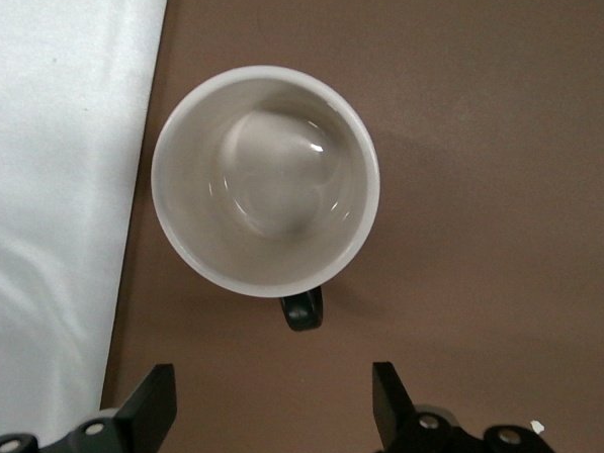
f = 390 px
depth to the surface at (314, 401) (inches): 10.8
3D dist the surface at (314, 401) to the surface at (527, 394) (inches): 5.7
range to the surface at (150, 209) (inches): 10.1
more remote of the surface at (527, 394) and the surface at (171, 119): surface at (527, 394)
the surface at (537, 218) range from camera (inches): 9.4
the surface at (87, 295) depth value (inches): 10.6
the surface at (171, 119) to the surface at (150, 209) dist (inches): 4.3
